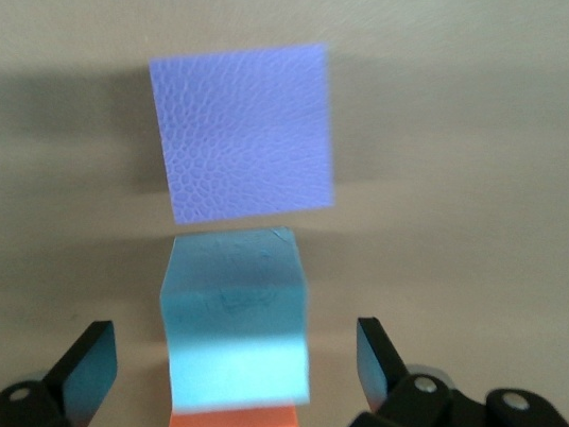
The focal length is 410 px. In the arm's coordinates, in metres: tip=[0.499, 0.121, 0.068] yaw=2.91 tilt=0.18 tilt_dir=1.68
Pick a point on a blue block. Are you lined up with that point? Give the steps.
Blue block: at (236, 326)
Spot straight below the gripper: (236, 327)
Gap right in the image ≈ 0.000 m
Gap up in the image ≈ 0.007 m
Image right, in the arm's axes = (cos(yaw), sin(yaw)) = (cos(2.91), sin(2.91)) = (-0.973, 0.230)
Image up, in the arm's axes = (-sin(yaw), cos(yaw)) = (-0.230, -0.973)
Move = gap right * image right + gap up * image up = 0.000 * (-0.973, 0.230) + 0.007 * (-0.230, -0.973) = (-0.002, -0.007) m
Target = tip + move = (0.499, 0.121) + (-0.002, -0.007) = (0.497, 0.114) m
Length of the move = sqrt((-0.002)^2 + (-0.007)^2) = 0.007 m
Lined up (within 0.02 m)? 0.007 < 0.02, so yes
